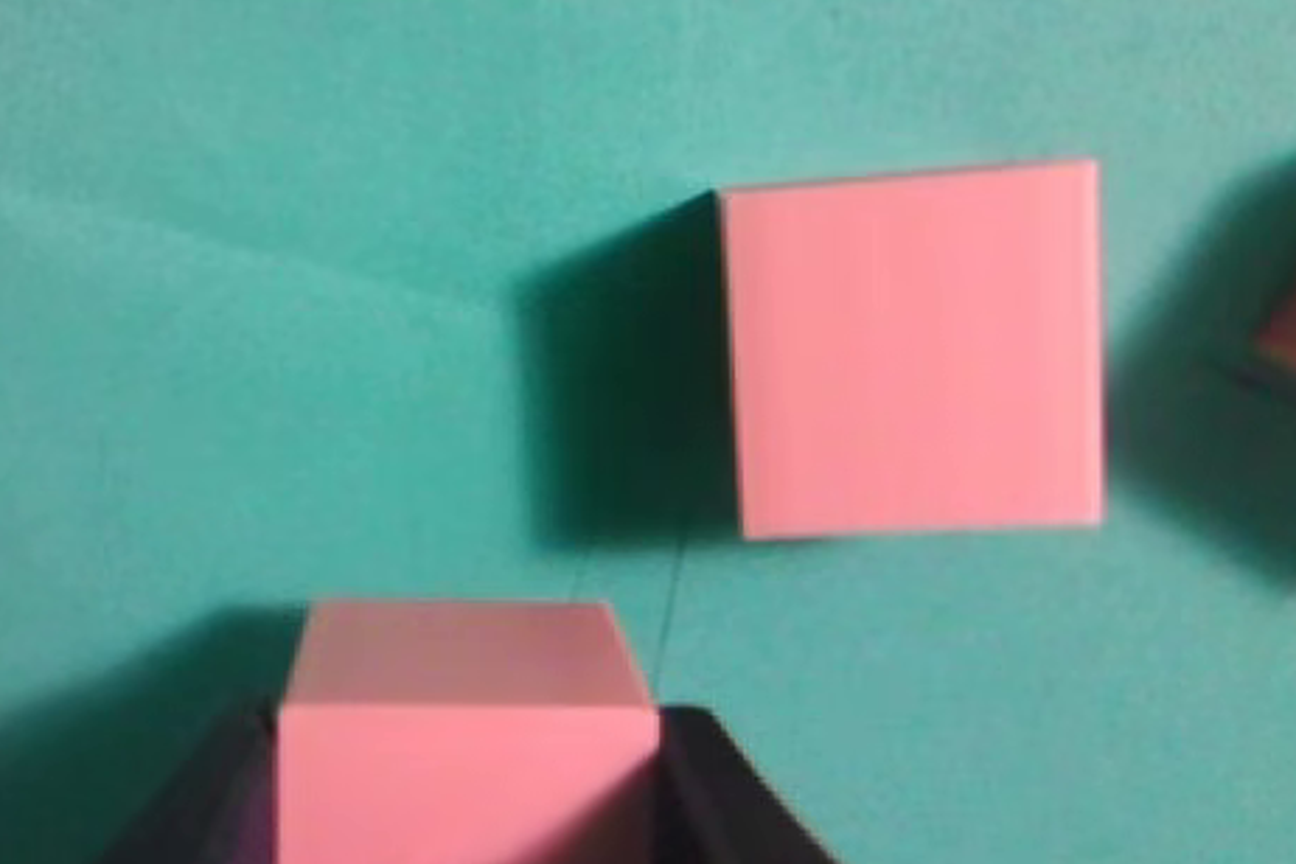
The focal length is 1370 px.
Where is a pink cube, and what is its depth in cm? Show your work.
Pixel: (467, 739)
Edge pixels: (281, 828), (646, 828)
Size in pixels = 646 - 281 = 365 px
Actual size ~ 2.7 cm
Depth = focal length * actual size / size in pixels = 1370 * 2.7 / 365 = 10.1 cm
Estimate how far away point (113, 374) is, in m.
0.162
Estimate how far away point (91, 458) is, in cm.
16.4
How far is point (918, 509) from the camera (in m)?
0.120
